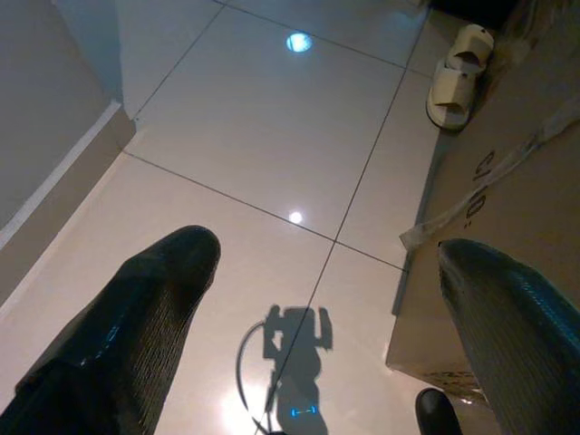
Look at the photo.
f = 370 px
Question: Who is nearer to the camera, the spot at pixel (x=197, y=17) or the spot at pixel (x=313, y=359)?
A) the spot at pixel (x=197, y=17)
B) the spot at pixel (x=313, y=359)
Answer: B) the spot at pixel (x=313, y=359)

Question: How far does the spot at pixel (x=313, y=359) sit from the spot at pixel (x=197, y=17)?
A) 3.13 m
B) 1.70 m
C) 5.76 m
D) 0.93 m
Answer: D) 0.93 m

Question: Estimate the camera's range to the spot at pixel (x=370, y=190).
A) 1.24 m
B) 0.85 m
Answer: B) 0.85 m

